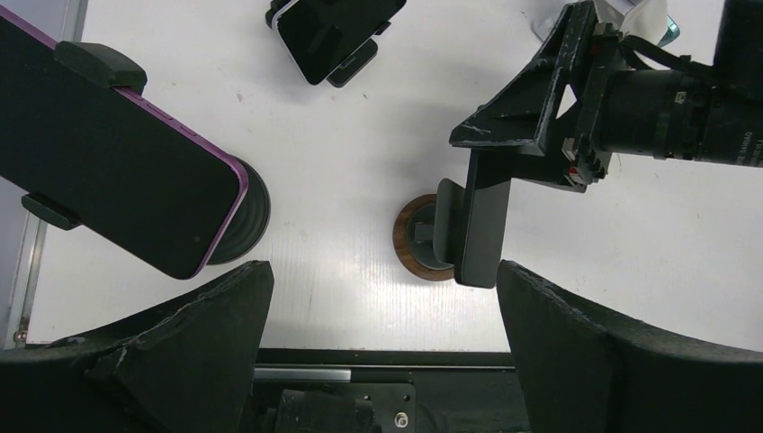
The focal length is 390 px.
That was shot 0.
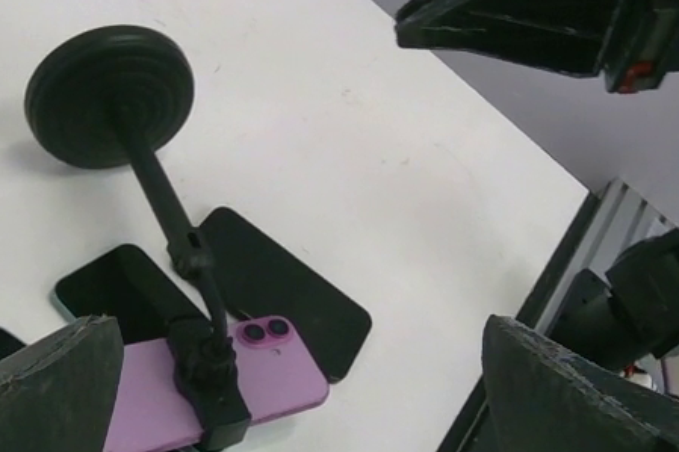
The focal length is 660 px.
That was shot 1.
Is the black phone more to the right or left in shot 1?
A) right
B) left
B

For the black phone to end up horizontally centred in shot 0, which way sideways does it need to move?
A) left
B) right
B

